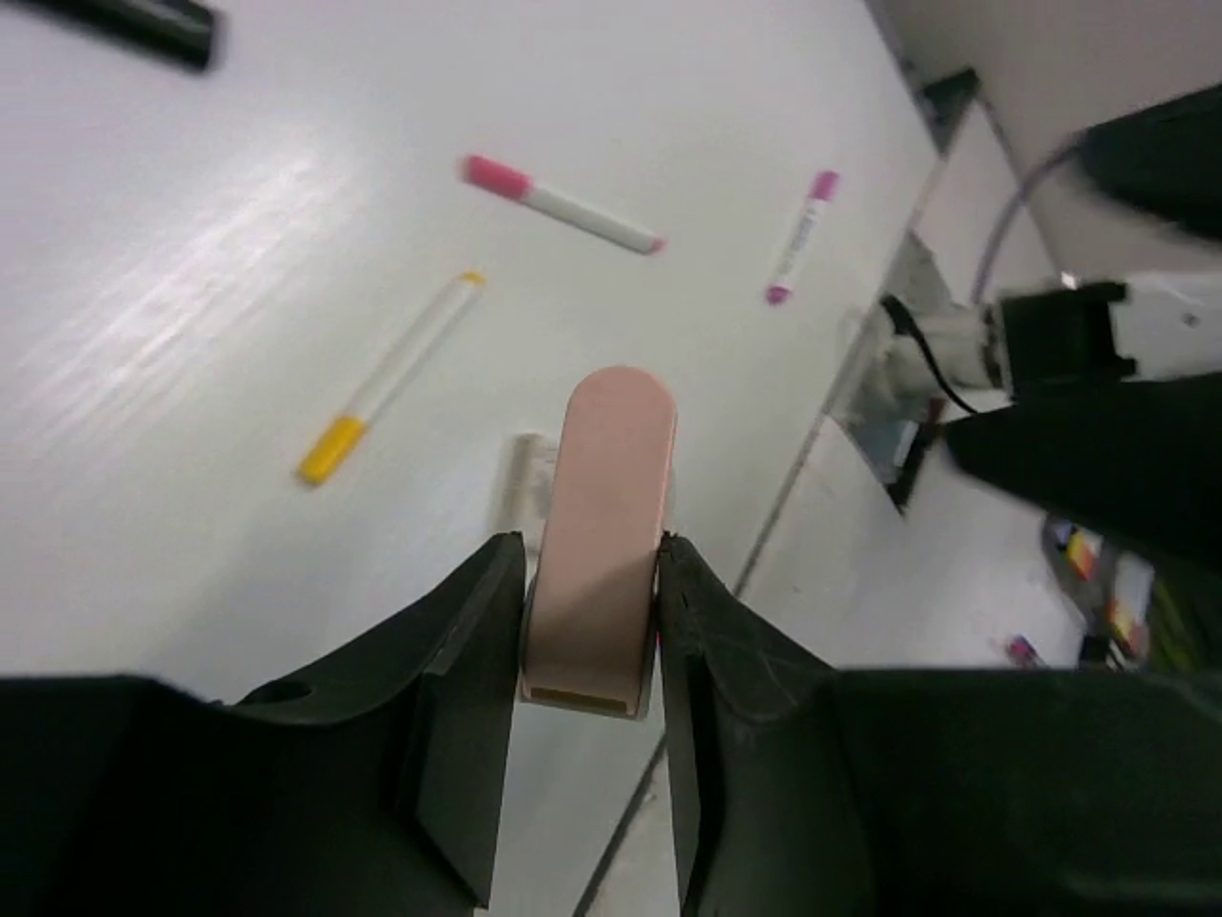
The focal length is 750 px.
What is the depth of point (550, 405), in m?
0.39
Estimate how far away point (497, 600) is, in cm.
11.1
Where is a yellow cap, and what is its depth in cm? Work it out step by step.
Position in the image: (333, 447)
Endpoints: (305, 481), (355, 419)
Size in pixels = √((355 − 305)² + (481 − 419)²) = 80 px
True size ≈ 3.3 cm
Depth = focal length × true size ÷ size in pixels = 750 × 3.3 ÷ 80 = 30.9 cm
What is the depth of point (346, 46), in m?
0.32
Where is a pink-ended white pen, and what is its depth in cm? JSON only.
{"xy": [825, 182], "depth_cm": 54.8}
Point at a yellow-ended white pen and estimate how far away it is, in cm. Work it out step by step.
Position in the image: (443, 314)
Endpoints: (304, 481), (477, 271)
Size in pixels = √((477 − 304)² + (481 − 271)²) = 272 px
True size ≈ 12.6 cm
Depth = focal length × true size ÷ size in pixels = 750 × 12.6 ÷ 272 = 34.7 cm
